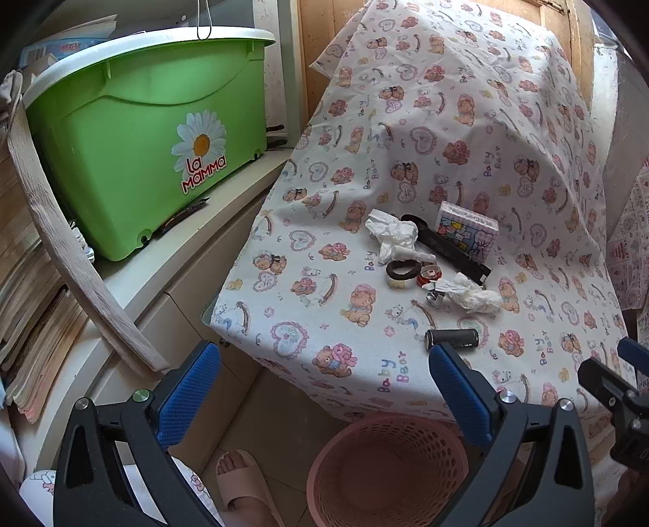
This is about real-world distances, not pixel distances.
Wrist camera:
What's the length of the vector from the point at (516, 278) to the point at (469, 131)? roughly 7.2 inches
What's the length of the vector from the point at (278, 141) to the point at (208, 367)? roughly 20.5 inches
What's the length of the vector from the point at (365, 126) to the point at (293, 198)? roughly 5.8 inches
So how much further back is the point at (293, 198) than the point at (469, 131), then? Around 4.7 inches, I think.
